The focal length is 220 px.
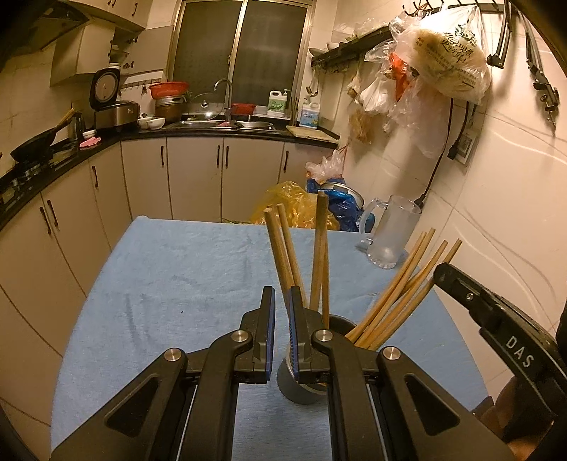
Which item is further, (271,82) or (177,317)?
(271,82)

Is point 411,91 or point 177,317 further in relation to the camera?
point 411,91

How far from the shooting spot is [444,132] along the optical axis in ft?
1.494

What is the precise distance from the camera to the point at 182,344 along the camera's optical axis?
246 mm

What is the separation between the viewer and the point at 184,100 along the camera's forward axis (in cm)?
130.4

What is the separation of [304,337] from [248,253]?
13.90 inches

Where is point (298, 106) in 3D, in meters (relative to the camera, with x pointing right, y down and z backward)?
(0.136, -1.042, -1.522)

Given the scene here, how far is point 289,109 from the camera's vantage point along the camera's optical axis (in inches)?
62.21

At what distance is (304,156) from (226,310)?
3.917 feet

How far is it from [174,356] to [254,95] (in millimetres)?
1957

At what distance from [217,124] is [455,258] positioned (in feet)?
4.860

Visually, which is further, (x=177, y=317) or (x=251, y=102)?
(x=251, y=102)

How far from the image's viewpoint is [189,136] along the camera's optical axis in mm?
1130

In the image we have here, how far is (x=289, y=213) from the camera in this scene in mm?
726

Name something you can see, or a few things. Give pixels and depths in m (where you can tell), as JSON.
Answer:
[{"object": "frosted glass mug", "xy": [393, 234]}, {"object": "grey cup", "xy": [301, 390], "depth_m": 0.182}, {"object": "black counter", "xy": [106, 145], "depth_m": 0.882}, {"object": "blue cloth", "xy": [177, 276], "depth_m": 0.341}]

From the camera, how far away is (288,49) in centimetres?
134.7

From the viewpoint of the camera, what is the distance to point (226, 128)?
1.197m

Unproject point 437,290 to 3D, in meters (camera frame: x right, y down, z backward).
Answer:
(0.475, 0.166, -0.525)
